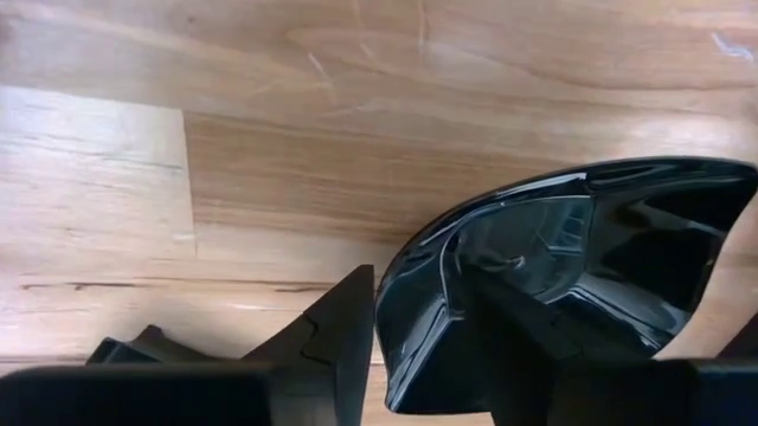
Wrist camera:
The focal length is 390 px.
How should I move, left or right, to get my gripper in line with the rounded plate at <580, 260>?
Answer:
Right.
